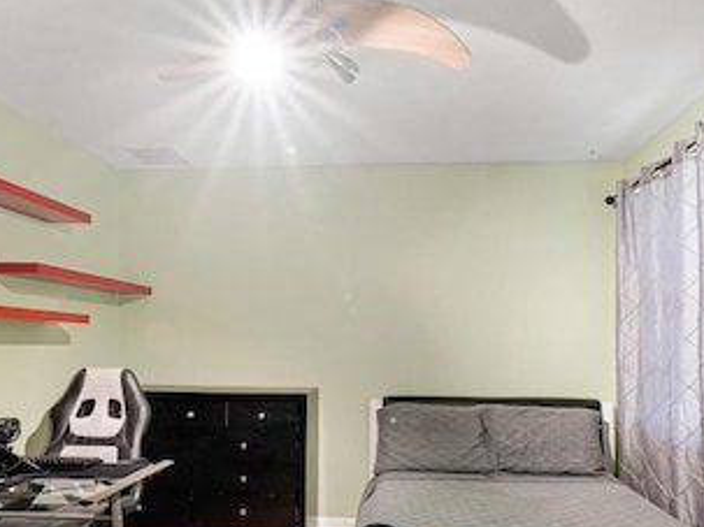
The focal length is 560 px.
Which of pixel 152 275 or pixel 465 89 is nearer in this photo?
pixel 465 89

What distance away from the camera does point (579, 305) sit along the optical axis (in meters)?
3.62

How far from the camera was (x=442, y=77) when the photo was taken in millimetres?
2666

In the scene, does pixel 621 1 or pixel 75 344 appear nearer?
pixel 621 1

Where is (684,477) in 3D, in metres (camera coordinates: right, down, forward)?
(1.49, 0.97, 2.37)

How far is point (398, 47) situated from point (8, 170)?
226cm

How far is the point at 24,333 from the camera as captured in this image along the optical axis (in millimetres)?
3007

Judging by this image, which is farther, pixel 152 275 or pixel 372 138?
pixel 152 275

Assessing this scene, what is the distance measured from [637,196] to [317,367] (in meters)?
2.20

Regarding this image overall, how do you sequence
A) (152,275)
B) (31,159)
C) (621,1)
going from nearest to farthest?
(621,1), (31,159), (152,275)

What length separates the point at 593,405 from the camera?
342cm

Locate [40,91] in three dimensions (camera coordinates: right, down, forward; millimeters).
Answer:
(-1522, -807, 2912)

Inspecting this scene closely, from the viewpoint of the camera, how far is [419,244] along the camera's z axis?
12.5 ft

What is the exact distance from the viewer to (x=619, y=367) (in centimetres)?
321

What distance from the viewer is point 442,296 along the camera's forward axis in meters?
3.72

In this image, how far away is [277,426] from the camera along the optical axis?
333 centimetres

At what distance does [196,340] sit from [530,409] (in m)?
2.29

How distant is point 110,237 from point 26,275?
1.02m

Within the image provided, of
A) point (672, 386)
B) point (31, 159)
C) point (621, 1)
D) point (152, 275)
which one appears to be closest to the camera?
point (621, 1)

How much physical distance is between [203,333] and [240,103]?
1673 millimetres

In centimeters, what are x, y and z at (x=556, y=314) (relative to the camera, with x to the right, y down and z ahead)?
(134, 36, 363)

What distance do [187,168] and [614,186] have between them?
2.88 meters

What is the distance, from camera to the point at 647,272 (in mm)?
2915
